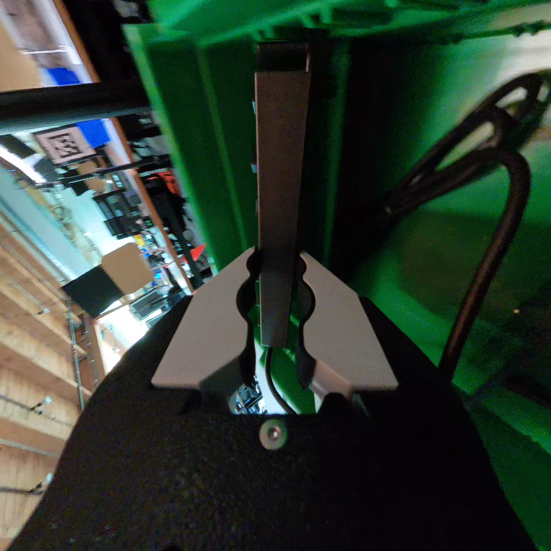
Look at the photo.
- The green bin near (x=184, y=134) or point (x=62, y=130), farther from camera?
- point (x=62, y=130)
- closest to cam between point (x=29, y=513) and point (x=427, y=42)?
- point (x=427, y=42)
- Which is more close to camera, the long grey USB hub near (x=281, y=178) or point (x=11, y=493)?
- the long grey USB hub near (x=281, y=178)
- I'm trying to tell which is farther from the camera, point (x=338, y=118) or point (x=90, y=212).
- point (x=90, y=212)
